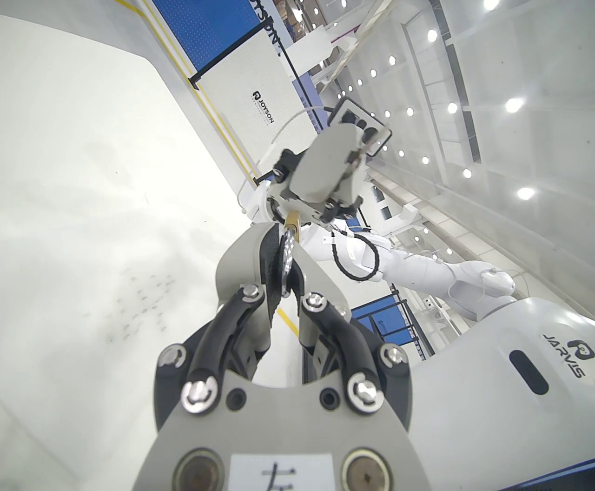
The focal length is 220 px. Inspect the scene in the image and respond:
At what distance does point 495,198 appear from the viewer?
16.503 ft

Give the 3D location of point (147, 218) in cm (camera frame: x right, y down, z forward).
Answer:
(-21.8, -4.3, 33.5)

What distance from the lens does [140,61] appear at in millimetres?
478

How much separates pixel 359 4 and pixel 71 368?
8011mm

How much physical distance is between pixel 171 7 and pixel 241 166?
1886mm

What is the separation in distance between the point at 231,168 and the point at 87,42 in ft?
8.29

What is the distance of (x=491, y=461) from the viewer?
0.881 feet

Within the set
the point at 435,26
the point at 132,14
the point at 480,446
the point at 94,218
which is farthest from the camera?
the point at 435,26

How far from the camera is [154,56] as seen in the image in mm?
2027

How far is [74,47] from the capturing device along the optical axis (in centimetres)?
30.8

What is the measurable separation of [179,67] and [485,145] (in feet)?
19.48

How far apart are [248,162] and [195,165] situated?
2.87 meters

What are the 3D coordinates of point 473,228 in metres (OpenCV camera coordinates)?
(5.168, -0.502, 6.029)

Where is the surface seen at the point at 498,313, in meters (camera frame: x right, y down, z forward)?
(0.388, 0.125, 0.390)

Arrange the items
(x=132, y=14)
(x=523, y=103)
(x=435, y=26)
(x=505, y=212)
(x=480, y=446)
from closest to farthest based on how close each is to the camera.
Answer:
(x=480, y=446) → (x=132, y=14) → (x=523, y=103) → (x=435, y=26) → (x=505, y=212)

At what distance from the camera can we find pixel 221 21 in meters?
2.32

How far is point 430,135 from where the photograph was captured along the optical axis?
5.73 metres

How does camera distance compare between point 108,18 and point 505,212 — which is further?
point 505,212

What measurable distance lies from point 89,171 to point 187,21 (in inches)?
129.48

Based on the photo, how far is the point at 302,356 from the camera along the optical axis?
7.428ft

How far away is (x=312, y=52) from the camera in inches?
206.92

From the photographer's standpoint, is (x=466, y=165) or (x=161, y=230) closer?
(x=161, y=230)
